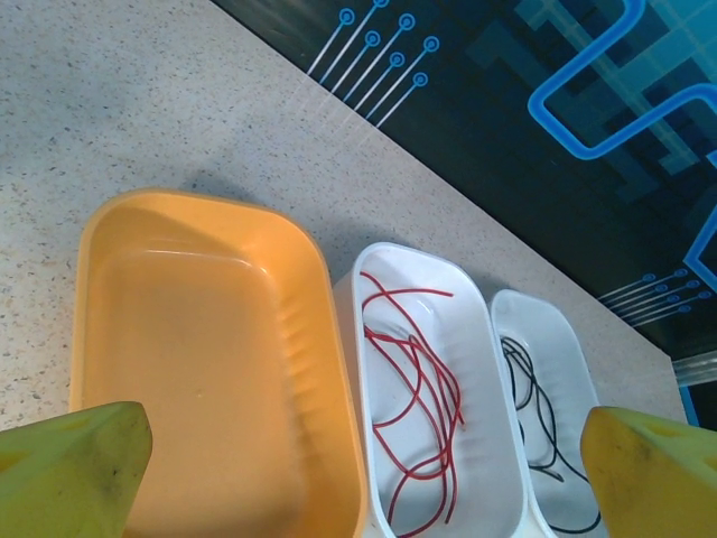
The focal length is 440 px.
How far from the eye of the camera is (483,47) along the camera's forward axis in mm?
483

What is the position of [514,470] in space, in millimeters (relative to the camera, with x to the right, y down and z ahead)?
(132, 171, 367)

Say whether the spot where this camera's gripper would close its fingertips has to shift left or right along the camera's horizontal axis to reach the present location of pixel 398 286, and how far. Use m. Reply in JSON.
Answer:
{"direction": "right", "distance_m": 0.040}

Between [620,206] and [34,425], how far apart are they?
2.265 ft

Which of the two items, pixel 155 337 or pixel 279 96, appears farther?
pixel 279 96

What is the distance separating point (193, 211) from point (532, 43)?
1.327 feet

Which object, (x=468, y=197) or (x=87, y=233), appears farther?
(x=468, y=197)

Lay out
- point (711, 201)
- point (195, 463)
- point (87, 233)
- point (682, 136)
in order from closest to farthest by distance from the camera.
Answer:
point (87, 233) → point (195, 463) → point (682, 136) → point (711, 201)

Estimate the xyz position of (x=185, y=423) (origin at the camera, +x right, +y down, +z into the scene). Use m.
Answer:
(-0.115, 0.102, 0.287)

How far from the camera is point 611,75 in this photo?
48.2 cm

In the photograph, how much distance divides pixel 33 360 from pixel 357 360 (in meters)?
0.202

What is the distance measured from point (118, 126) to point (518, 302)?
0.433m

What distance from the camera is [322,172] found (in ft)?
1.563

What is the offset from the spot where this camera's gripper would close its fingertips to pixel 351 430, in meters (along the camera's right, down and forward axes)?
(-0.006, 0.073, 0.194)

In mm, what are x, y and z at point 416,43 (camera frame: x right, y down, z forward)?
(66, -255, 492)

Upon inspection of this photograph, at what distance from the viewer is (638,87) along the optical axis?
0.487 metres

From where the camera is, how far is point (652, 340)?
0.820 metres

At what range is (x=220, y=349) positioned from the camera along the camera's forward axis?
32.2 centimetres

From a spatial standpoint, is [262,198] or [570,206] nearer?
[262,198]

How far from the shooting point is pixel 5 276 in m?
0.265

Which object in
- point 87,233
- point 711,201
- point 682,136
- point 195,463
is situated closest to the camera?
point 87,233

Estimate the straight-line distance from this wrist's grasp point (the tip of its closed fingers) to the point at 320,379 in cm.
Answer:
23.0

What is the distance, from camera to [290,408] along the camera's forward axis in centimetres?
33.2

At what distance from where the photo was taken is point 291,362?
344 mm

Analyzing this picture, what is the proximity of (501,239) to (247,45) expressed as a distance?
427 mm

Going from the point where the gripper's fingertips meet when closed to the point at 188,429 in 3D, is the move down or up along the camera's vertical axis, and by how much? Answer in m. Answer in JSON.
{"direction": "down", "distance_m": 0.073}

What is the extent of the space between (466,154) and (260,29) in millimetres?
301
